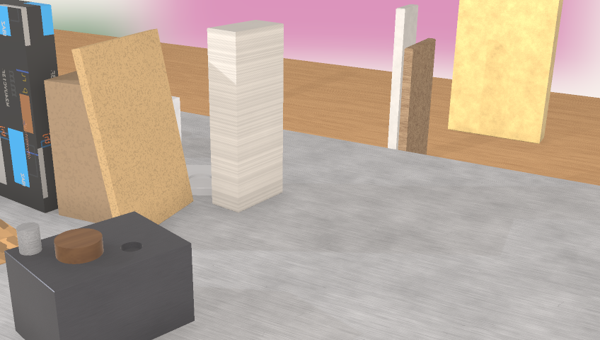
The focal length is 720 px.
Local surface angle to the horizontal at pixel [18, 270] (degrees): 90°
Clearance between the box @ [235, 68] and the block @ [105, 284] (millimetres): 189 mm
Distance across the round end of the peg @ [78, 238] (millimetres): 38 mm
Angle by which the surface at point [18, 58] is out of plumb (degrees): 0°
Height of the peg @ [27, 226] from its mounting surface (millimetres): 21 mm
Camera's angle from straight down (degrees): 70°
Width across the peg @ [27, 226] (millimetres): 18 mm
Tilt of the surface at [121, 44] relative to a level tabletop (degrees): 79°
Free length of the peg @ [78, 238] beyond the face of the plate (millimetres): 14 mm
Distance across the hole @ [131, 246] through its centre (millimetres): 18 mm
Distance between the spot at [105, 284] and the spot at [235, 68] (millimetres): 321 mm
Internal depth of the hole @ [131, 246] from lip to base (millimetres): 6 mm
